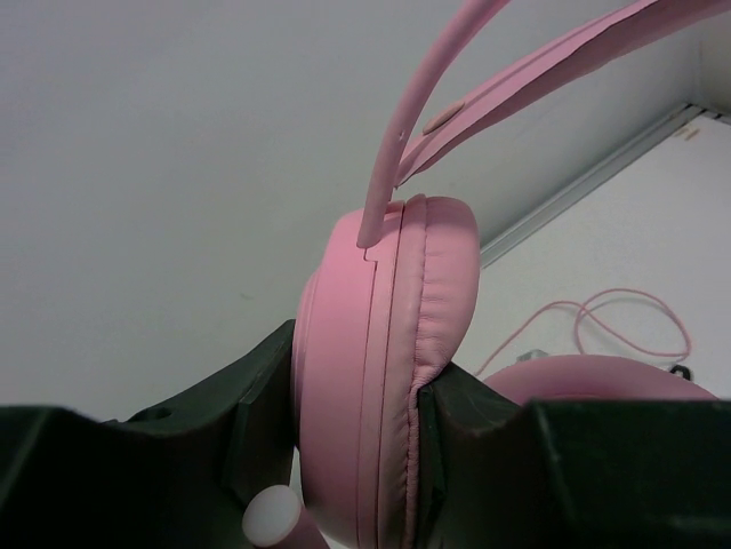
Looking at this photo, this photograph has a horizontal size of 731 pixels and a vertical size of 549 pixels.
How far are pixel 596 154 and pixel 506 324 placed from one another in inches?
15.88

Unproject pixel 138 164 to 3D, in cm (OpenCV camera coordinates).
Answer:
(-29.4, -14.9, 56.7)

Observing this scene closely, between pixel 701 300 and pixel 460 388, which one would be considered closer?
pixel 460 388

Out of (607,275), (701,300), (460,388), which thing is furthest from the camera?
(607,275)

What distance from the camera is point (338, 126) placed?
0.64 metres

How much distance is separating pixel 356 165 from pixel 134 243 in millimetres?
341

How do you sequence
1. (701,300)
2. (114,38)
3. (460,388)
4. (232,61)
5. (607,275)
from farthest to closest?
1. (607,275)
2. (701,300)
3. (232,61)
4. (114,38)
5. (460,388)

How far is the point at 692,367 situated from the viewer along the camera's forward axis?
0.57 metres

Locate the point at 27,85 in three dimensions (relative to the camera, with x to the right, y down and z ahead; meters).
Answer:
(-0.371, -0.213, 0.481)

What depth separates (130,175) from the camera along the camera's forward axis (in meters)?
0.57

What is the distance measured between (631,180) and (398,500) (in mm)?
849

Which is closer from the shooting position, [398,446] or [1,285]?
[398,446]

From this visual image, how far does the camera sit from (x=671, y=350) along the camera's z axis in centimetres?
59.0

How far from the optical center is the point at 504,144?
0.77 metres

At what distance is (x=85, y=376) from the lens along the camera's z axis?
2.341 feet

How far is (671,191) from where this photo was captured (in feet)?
2.40

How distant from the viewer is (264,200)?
66.1 centimetres

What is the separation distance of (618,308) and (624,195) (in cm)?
23.3

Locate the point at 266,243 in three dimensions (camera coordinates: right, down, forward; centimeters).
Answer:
(-16.0, -5.9, 70.2)

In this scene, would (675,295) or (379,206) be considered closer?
(379,206)

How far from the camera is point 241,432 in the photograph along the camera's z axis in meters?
0.08

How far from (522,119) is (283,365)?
2.487 ft

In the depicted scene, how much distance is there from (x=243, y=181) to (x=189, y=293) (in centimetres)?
20.4
